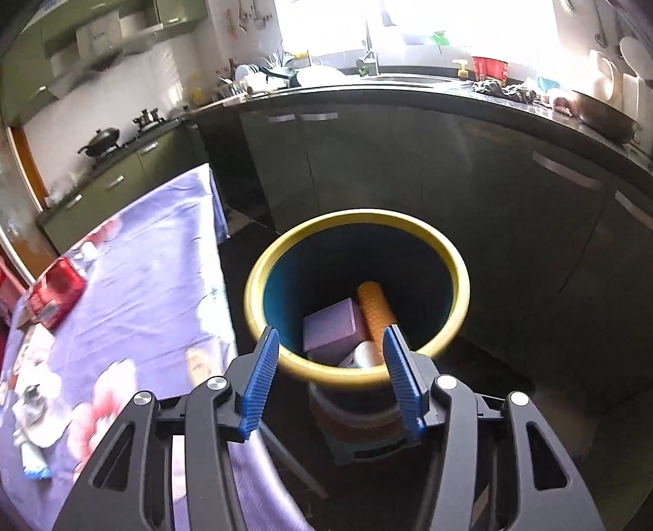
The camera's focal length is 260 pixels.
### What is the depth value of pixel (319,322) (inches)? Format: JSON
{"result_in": 13.7}

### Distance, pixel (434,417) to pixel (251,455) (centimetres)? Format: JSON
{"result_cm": 10.0}

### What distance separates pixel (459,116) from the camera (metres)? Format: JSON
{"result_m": 0.383}

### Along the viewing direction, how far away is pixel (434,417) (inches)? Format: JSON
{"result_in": 2.5}

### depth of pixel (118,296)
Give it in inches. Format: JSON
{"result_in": 9.2}

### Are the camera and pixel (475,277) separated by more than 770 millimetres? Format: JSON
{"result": false}

